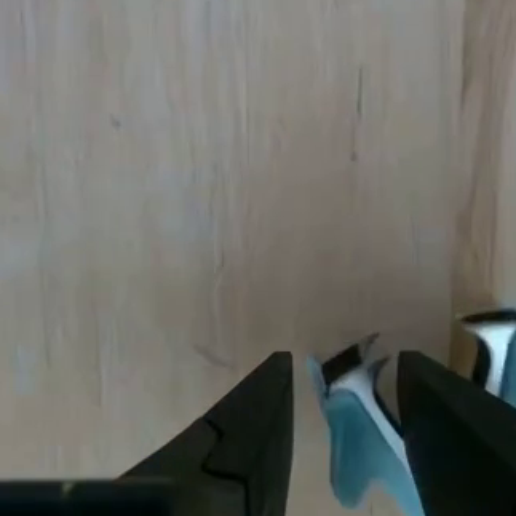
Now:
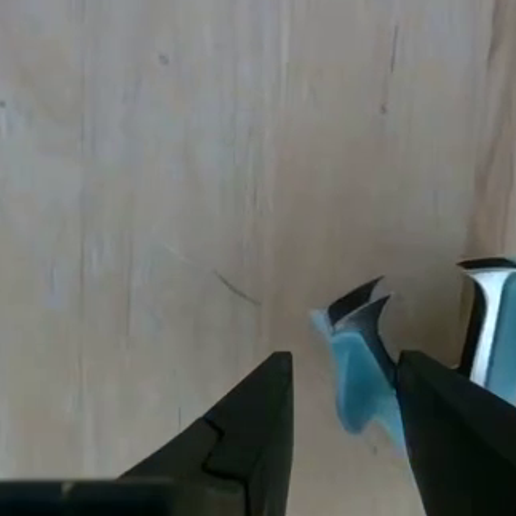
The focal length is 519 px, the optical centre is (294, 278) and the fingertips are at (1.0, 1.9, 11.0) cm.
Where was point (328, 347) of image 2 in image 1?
[323, 411]
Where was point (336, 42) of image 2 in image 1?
[297, 90]
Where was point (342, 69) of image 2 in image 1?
[306, 117]
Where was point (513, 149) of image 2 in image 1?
[495, 187]
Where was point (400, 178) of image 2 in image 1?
[378, 229]
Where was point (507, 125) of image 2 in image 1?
[486, 161]
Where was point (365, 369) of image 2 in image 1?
[362, 434]
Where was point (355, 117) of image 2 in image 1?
[325, 167]
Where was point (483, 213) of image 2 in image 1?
[468, 259]
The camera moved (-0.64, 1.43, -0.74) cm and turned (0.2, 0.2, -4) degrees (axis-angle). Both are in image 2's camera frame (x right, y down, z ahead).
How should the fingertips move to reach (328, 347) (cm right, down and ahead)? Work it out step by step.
Match in image 1: (323, 411)
Lens distortion: small
With the camera's turn undone = (323, 411) rotated by (-0.2, -0.2, 4) degrees = (312, 415)
Shift in y = 415 − 347 = 68 px
Pixels from centre = 415 − 278 = 137 px
Depth = (focal length × move down − pixels from centre × move ahead) ÷ shift = (519 × 1.43 − 137 × (-0.74)) ÷ 68 = (742.17 − (-101.38)) ÷ 68 = 843.55 ÷ 68 = 12.4 cm
Right of the camera = (x − centre x) × depth ÷ focal length = (328 − 294) × 12.4 ÷ 519 = 0.8 cm
Down from the camera = (y − centre y) × depth ÷ focal length = (347 − 278) × 12.4 ÷ 519 = 1.6 cm
Offset = (right, down, depth) − fingertips = (0.8, 1.6, 12.4) − (1.0, 1.9, 11.0) = (-0.2, -0.3, 1.4) cm
Between the fingers? maybe
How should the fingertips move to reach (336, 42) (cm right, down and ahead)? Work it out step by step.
Match in image 1: (297, 90)
Lens distortion: small
With the camera's turn undone = (297, 90) rotated by (-0.2, -0.2, 4) degrees = (308, 93)
Shift in y = 93 − 42 = 51 px
Pixels from centre = 93 − 278 = -185 px
Depth = (focal length × move down − pixels from centre × move ahead) ÷ shift = (519 × 1.43 − (-185) × (-0.74)) ÷ 51 = (742.17 − 136.9) ÷ 51 = 605.27 ÷ 51 = 11.9 cm
Right of the camera = (x − centre x) × depth ÷ focal length = (336 − 294) × 11.9 ÷ 519 = 1.0 cm
Down from the camera = (y − centre y) × depth ÷ focal length = (42 − 278) × 11.9 ÷ 519 = -5.4 cm
Offset = (right, down, depth) − fingertips = (1.0, -5.4, 11.9) − (1.0, 1.9, 11.0) = (0.0, -7.3, 0.9) cm
Between the fingers? no
